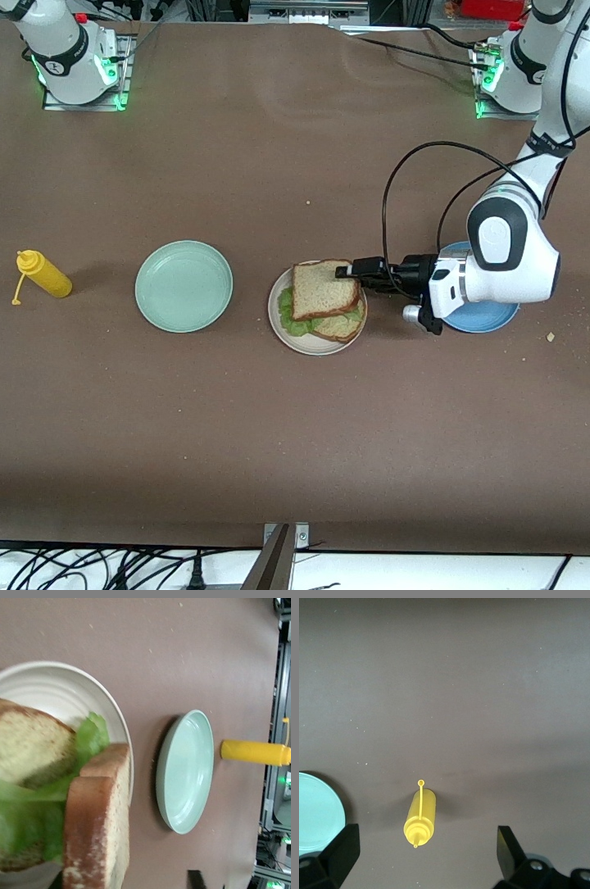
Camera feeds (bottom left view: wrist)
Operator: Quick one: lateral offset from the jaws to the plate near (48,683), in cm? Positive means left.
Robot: 6.6
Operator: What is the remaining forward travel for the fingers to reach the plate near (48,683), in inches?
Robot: 2.7
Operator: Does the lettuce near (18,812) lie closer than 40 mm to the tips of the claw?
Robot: No
